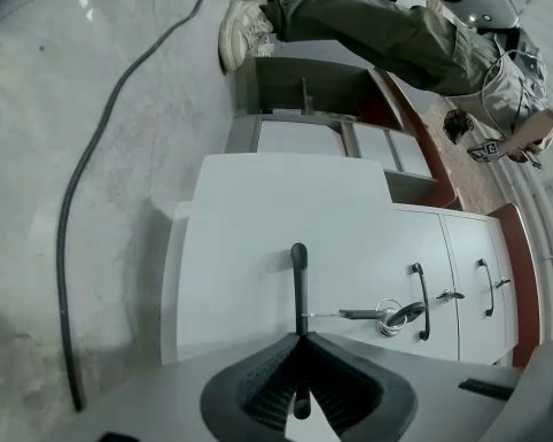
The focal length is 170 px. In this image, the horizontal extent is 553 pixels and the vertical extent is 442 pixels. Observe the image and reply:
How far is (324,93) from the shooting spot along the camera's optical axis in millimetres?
977

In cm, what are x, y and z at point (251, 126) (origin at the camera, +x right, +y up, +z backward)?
(-8.3, 30.3, -54.4)

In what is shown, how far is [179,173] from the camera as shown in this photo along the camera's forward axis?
0.28 meters

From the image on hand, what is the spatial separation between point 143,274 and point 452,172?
1.87 m

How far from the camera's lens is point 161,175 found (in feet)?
0.74

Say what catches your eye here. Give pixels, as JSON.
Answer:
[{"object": "key", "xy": [382, 313]}]

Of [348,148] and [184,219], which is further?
[348,148]

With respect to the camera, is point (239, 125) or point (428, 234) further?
point (239, 125)

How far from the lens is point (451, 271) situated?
0.20 metres

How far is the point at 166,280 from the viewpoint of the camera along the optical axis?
0.21 m

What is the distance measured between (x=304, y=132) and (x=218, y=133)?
0.27 m

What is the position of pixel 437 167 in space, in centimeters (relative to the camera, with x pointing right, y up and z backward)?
(54.8, 21.3, -45.5)

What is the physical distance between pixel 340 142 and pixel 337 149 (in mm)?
39

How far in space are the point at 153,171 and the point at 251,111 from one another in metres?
0.89

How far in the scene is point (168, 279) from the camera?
0.702ft

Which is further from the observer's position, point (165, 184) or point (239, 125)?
point (239, 125)

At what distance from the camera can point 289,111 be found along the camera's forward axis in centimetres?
113.6

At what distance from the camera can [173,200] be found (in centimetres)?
25.9
